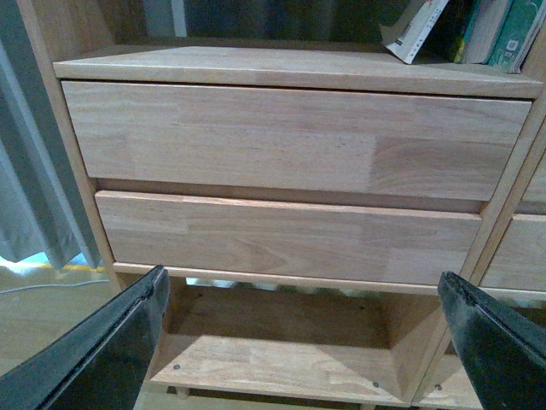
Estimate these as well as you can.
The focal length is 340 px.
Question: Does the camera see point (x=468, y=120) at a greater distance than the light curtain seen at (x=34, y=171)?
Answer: no

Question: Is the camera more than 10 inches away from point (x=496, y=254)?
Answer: yes

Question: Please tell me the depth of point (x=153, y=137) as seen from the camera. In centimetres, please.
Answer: 43 centimetres

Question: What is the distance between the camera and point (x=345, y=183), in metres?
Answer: 0.45 metres

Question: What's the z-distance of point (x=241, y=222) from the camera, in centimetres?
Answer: 49 centimetres

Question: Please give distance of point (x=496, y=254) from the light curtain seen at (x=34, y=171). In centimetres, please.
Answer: 117 centimetres

